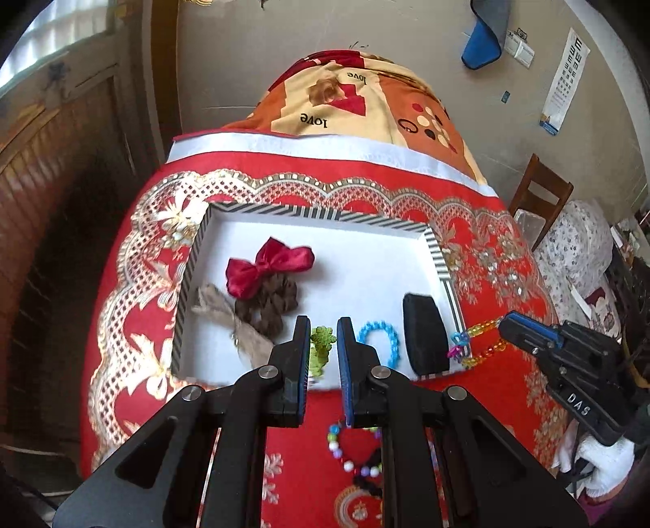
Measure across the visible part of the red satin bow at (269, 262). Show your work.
Actual size ≈ 10.0 cm
Opposite edges: (226, 284), (303, 246)
Size in the image = sqrt((303 - 226)^2 + (284 - 246)^2) = 86 px
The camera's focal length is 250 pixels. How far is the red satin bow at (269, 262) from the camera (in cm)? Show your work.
Distance from the camera = focal length * actual size / size in the image = 250 * 10.0 / 86 = 29.1 cm
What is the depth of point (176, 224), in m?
0.319
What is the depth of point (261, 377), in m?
0.073
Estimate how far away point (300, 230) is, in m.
0.351
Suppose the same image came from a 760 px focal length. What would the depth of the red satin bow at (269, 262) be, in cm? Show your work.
Distance from the camera = focal length * actual size / size in the image = 760 * 10.0 / 86 = 88.4 cm
